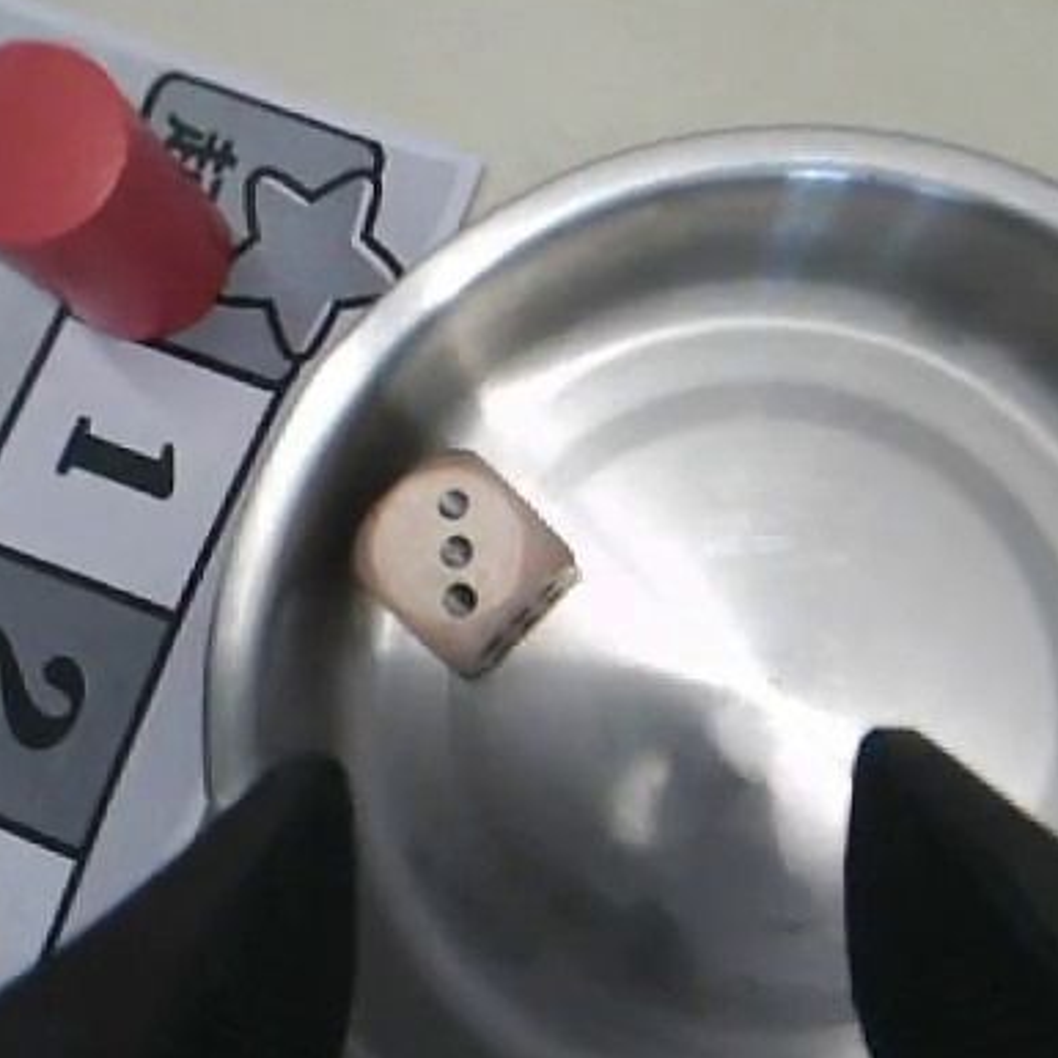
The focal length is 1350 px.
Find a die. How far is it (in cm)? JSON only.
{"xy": [457, 553], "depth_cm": 22.4}
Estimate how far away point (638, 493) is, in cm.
25.1
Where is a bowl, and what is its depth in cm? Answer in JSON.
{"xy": [891, 441], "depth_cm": 25.1}
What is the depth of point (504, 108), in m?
0.266
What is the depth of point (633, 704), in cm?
24.5
